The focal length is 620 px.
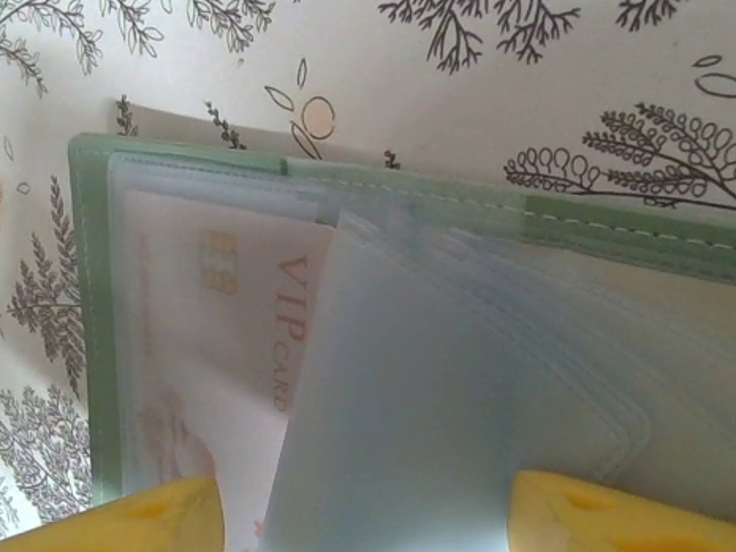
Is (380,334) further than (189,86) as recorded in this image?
No

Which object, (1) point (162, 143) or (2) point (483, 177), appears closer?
(2) point (483, 177)

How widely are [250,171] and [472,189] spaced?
1.60 inches

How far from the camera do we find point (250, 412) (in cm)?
11.8

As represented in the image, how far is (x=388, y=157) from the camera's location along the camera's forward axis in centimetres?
10.2

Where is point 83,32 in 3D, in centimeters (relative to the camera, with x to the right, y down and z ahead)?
(-6.6, -5.7, 14.1)

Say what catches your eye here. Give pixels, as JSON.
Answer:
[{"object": "clear leaf", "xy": [402, 410]}]

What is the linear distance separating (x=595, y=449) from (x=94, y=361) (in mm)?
114

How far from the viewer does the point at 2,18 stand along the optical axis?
0.159 m

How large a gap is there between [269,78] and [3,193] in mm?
109

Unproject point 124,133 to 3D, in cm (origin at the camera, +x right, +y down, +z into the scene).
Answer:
(-5.5, -3.2, 13.9)

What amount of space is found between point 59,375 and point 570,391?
0.490ft

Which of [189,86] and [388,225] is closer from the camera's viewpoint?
[388,225]

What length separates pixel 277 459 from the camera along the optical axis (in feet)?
0.381

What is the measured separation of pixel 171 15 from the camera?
0.124 meters

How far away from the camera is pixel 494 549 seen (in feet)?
0.316

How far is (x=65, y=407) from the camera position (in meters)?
0.179

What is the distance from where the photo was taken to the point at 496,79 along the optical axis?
0.089 metres
